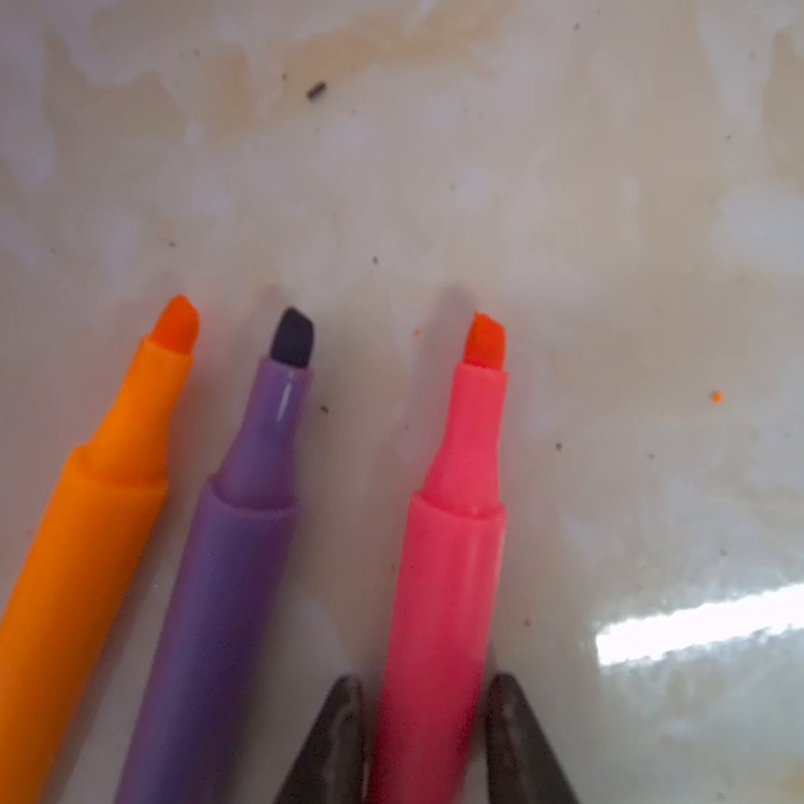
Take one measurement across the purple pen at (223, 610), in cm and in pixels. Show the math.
Physical size ≈ 1.4 cm
Opposite edges: (172, 596), (266, 623)
Apparent size = √((266 - 172)² + (623 - 596)²) = 98 px
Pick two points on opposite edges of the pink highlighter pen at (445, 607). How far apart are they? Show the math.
Physical size ≈ 1.4 cm
Opposite edges: (395, 600), (491, 614)
Apparent size = √((491 - 395)² + (614 - 600)²) = 97 px
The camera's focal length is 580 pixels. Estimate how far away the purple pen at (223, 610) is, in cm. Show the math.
Distance = focal length × physical size / apparent size = 580 × 1.4 / 98 = 8.3 cm
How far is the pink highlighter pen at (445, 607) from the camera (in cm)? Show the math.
Distance = focal length × physical size / apparent size = 580 × 1.4 / 97 = 8.4 cm
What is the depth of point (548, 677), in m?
0.097
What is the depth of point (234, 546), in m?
0.083
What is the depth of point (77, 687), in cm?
9.2
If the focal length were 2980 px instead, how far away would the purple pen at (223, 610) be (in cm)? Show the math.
Distance = focal length × physical size / apparent size = 2980 × 1.4 / 98 = 42.6 cm
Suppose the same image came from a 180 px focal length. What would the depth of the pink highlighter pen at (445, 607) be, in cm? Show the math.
Distance = focal length × physical size / apparent size = 180 × 1.4 / 97 = 2.6 cm
